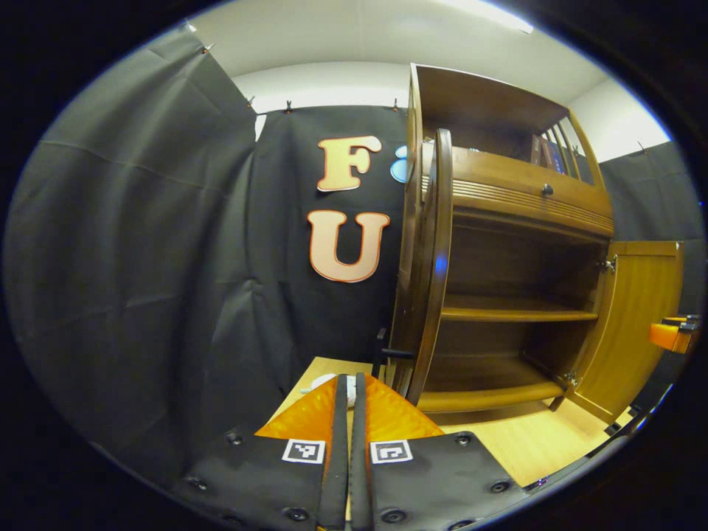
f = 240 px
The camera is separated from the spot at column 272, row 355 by 100 centimetres.
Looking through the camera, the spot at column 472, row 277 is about 79 centimetres away.
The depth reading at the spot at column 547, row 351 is 57 centimetres.
